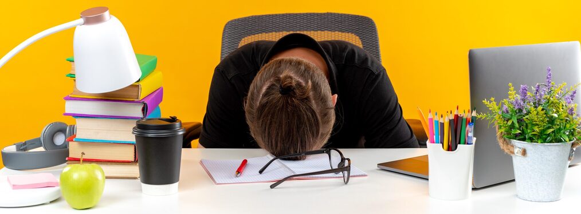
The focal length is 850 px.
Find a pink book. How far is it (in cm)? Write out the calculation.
Location: (271, 172)
Edge pixels: (205, 170), (366, 173)
Size in pixels = sqrt((366 - 205)**2 + (173 - 170)**2) = 161 px
True size ~ 33.0 cm
Distance from the camera = focal length * true size / size in pixels = 850 * 33.0 / 161 = 174.2 cm
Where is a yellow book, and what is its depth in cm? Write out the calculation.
Location: (128, 90)
Edge pixels: (71, 96), (160, 83)
Size in pixels = sqrt((160 - 71)**2 + (96 - 83)**2) = 90 px
True size ~ 17.2 cm
Distance from the camera = focal length * true size / size in pixels = 850 * 17.2 / 90 = 162.4 cm
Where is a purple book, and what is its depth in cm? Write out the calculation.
Location: (112, 106)
Edge pixels: (65, 109), (159, 104)
Size in pixels = sqrt((159 - 65)**2 + (109 - 104)**2) = 94 px
True size ~ 18.1 cm
Distance from the camera = focal length * true size / size in pixels = 850 * 18.1 / 94 = 163.7 cm
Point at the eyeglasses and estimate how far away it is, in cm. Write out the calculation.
Location: (332, 162)
Edge pixels: (258, 171), (349, 163)
Size in pixels = sqrt((349 - 258)**2 + (171 - 163)**2) = 91 px
True size ~ 18.5 cm
Distance from the camera = focal length * true size / size in pixels = 850 * 18.5 / 91 = 172.8 cm
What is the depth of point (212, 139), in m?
2.242
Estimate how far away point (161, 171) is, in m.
1.532
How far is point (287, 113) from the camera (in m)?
1.801
